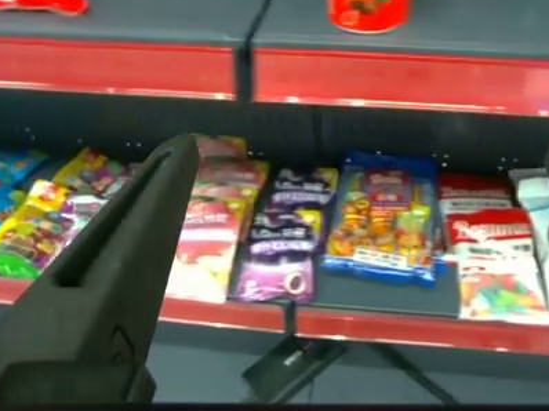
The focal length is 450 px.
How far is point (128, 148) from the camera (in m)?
0.847
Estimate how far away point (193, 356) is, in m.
0.933
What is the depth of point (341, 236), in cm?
66.5
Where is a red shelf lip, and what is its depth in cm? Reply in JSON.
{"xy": [524, 87], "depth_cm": 32.8}
